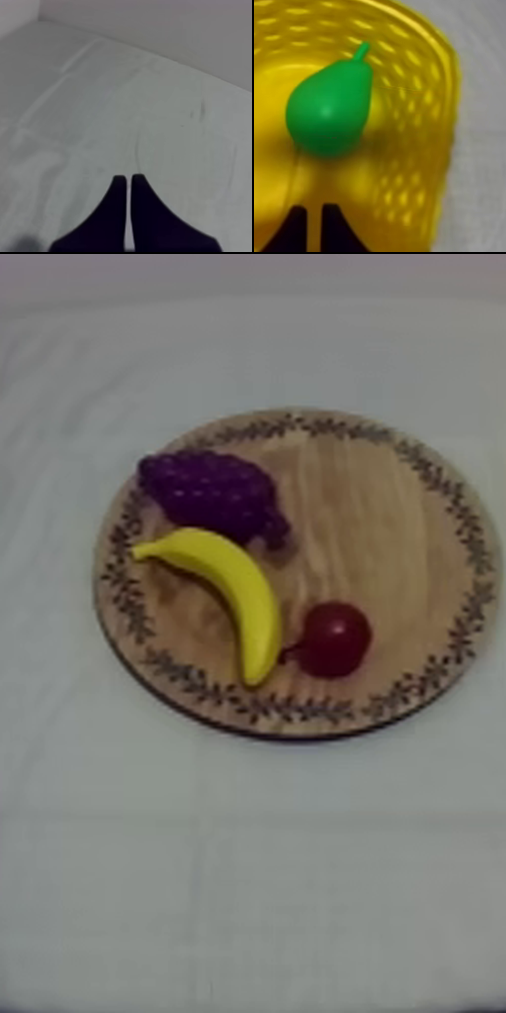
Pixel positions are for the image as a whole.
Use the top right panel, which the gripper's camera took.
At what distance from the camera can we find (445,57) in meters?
0.224

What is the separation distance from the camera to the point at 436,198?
0.190 meters

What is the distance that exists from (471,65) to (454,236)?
170 millimetres

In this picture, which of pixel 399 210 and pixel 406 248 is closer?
pixel 406 248

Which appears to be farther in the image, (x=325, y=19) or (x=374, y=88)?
(x=374, y=88)

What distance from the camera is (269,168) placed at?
0.895 ft

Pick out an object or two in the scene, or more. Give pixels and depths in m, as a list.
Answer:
- pear (331, 110): 0.236 m

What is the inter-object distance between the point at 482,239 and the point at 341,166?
0.149m

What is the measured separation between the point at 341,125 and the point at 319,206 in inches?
3.09

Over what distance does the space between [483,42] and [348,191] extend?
212 mm

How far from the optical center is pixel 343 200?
0.912 ft

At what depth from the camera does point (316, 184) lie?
0.278 m

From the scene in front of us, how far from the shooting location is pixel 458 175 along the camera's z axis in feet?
1.002

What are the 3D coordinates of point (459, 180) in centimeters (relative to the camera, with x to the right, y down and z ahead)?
(7.4, 5.0, 30.5)

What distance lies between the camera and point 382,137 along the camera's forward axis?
0.289m

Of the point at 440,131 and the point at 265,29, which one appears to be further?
the point at 265,29

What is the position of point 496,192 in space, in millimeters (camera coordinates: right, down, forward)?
(113, 62, 309)

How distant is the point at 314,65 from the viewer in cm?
29.7
